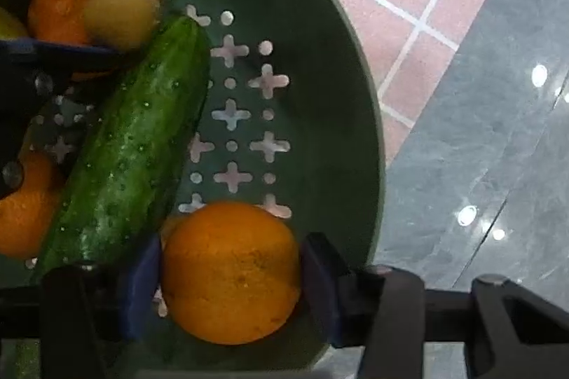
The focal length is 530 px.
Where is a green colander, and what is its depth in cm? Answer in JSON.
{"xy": [289, 131], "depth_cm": 20.7}
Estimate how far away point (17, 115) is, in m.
0.12
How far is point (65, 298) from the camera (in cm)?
8.4
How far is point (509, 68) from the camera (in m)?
0.59
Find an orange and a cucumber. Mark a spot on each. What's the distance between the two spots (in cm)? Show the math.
Orange: pixel (231, 260), depth ≈ 13.0 cm
Cucumber: pixel (122, 185), depth ≈ 17.3 cm
Offset in the image plane ≈ 3.9 cm
Depth offset = 17.3 - 13.0 = 4.3 cm
Straight-line distance = sqrt(offset in the image plane^2 + depth offset^2) = sqrt(3.9^2 + 4.3^2) = 5.8 cm
